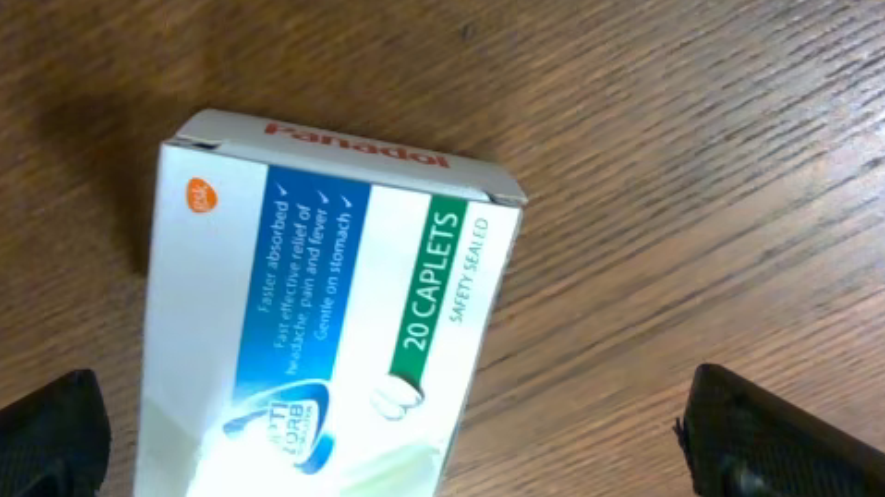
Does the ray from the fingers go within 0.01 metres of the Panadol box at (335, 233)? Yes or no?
No
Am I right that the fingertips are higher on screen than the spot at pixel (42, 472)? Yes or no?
Yes
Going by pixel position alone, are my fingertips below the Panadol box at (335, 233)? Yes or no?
Yes
